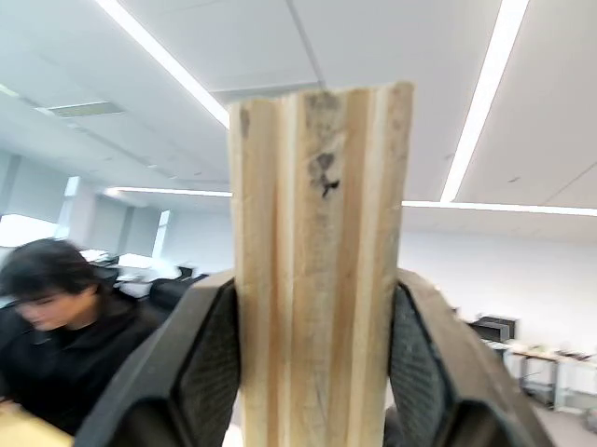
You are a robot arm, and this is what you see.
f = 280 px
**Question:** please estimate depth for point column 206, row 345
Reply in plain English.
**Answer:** From the viewpoint of this photo, point column 206, row 345 is 6.2 centimetres away.

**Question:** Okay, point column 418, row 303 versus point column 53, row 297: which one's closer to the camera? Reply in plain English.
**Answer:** Between point column 418, row 303 and point column 53, row 297, the one that comes first in depth is point column 418, row 303.

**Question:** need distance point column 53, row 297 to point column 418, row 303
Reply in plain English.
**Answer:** The 3D distance between point column 53, row 297 and point column 418, row 303 comes to 97.3 centimetres.

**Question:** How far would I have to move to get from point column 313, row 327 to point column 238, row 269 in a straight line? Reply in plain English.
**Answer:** Point column 313, row 327 and point column 238, row 269 are 2.6 centimetres apart.

